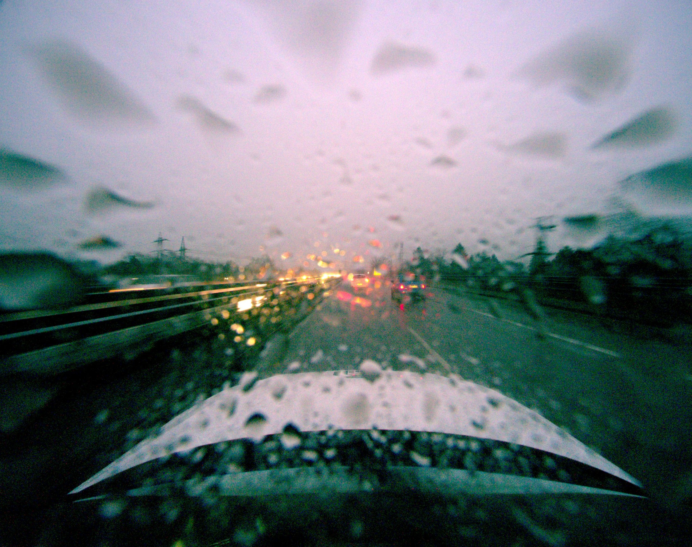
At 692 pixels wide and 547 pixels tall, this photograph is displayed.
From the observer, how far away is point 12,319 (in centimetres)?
345

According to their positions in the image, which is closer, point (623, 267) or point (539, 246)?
point (623, 267)

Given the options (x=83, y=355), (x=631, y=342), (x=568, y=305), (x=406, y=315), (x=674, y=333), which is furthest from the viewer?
(x=406, y=315)

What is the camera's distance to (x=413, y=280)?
1381 cm

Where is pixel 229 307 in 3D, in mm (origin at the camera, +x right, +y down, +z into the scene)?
(-2920, 841, 6210)

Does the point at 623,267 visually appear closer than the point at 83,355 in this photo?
No

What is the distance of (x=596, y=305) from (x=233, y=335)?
12.2 metres

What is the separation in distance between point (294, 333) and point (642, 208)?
2214 cm

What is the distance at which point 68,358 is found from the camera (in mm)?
3735

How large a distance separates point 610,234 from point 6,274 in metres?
39.1

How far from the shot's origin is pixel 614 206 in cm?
1646

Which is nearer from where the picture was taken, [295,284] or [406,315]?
[406,315]

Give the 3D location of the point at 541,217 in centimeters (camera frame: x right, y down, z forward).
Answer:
(1610, -455, 2189)

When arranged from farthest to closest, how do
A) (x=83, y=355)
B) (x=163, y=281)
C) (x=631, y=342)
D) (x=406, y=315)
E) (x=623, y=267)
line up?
(x=623, y=267) > (x=163, y=281) > (x=406, y=315) > (x=631, y=342) > (x=83, y=355)

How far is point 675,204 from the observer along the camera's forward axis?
14524mm

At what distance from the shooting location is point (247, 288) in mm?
10849

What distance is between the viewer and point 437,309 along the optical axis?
1347cm

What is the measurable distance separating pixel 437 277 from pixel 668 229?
50.8 feet

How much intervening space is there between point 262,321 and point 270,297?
145cm

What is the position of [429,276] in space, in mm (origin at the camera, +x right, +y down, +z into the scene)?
(4195, 229, 13716)

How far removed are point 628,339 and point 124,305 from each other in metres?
10.6

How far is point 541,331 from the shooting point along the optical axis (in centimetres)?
659

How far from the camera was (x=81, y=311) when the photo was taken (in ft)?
14.3
